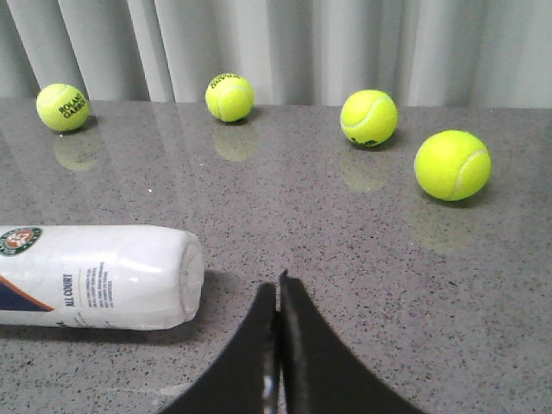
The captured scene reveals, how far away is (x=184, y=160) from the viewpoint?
0.53m

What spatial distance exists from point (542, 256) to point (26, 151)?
61.7cm

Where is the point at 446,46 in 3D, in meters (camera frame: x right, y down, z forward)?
(0.234, -0.204, 0.581)

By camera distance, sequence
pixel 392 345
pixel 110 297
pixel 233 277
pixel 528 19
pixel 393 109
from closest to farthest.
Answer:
pixel 110 297 → pixel 392 345 → pixel 233 277 → pixel 393 109 → pixel 528 19

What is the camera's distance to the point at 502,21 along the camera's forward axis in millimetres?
562

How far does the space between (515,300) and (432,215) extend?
11.1 centimetres

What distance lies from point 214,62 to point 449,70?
35.6 cm

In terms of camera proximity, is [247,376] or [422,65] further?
[422,65]

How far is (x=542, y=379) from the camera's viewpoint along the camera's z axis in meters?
0.26

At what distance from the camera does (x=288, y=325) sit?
8.9 centimetres

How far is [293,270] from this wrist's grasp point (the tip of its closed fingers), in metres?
0.24

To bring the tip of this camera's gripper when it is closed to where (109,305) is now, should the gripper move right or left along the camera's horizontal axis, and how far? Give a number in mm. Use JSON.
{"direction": "left", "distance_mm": 103}

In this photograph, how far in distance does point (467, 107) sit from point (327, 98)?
21.0 cm

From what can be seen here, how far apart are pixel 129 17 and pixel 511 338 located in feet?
2.22

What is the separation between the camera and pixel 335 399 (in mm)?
63

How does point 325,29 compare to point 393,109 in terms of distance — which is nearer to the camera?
point 393,109

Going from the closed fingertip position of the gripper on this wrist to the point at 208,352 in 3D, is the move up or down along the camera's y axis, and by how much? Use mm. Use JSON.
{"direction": "down", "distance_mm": 75}

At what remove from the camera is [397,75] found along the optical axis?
64.0 centimetres

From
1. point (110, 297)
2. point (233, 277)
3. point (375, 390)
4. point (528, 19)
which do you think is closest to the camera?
point (375, 390)

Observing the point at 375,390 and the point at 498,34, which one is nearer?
the point at 375,390

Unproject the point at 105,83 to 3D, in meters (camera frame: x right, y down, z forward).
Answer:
(-0.289, -0.196, 0.737)

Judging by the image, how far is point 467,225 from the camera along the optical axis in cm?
38.8

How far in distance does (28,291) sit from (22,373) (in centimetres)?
6.9

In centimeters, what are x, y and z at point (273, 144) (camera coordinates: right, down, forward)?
(0.1, -6.9, 55.4)

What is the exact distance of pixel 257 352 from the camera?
79mm

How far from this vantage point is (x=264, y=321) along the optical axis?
0.296 feet

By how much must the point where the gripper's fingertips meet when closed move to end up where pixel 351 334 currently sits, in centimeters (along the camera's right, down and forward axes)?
(5.2, 6.4, 18.2)
